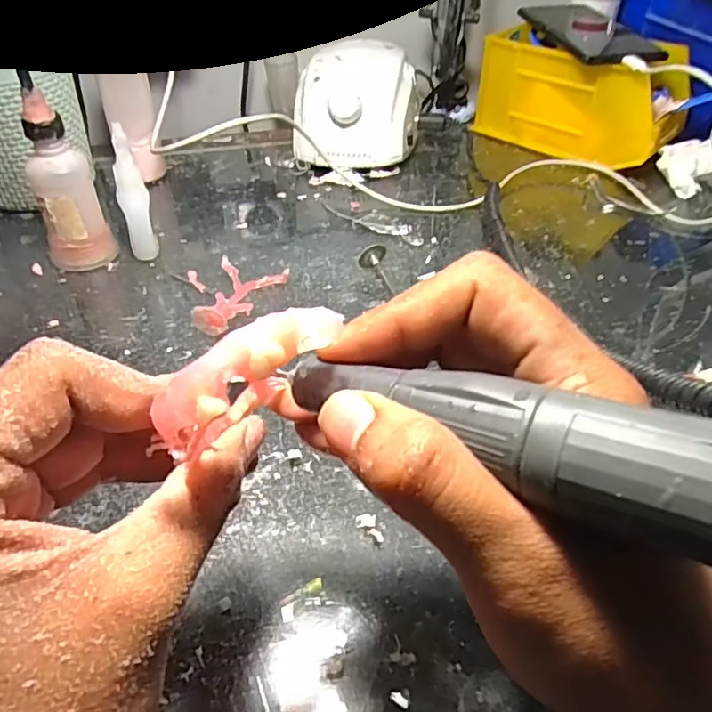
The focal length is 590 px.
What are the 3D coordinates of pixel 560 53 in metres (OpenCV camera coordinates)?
(0.174, -0.258, 0.501)

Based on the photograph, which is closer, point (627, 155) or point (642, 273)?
point (642, 273)

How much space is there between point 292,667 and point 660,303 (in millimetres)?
313

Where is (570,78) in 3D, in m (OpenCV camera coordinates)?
(0.183, -0.237, 0.502)

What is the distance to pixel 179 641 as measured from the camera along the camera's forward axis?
8.55 inches

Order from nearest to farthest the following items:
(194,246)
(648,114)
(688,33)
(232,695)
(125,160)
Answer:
(232,695) < (125,160) < (194,246) < (648,114) < (688,33)

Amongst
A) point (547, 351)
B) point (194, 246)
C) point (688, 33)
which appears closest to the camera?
point (547, 351)

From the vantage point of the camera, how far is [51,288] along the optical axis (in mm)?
385

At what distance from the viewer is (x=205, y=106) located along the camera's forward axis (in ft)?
1.894

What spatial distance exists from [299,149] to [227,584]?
38.8 cm

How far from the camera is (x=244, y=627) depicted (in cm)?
22.4

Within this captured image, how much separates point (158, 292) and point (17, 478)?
0.870 feet

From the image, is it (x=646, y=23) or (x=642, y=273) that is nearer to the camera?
(x=642, y=273)

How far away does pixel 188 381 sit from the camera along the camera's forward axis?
13.8cm

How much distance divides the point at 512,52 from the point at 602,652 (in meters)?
0.524

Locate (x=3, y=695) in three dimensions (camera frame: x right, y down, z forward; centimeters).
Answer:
(-7.1, 6.8, 11.8)

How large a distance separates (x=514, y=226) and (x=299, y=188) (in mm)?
181

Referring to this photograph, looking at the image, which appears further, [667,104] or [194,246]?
[667,104]

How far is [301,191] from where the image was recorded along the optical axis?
490mm

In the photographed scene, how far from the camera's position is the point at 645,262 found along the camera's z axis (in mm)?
419

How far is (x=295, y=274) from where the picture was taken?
0.401m

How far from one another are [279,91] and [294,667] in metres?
0.496

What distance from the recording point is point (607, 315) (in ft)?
1.226
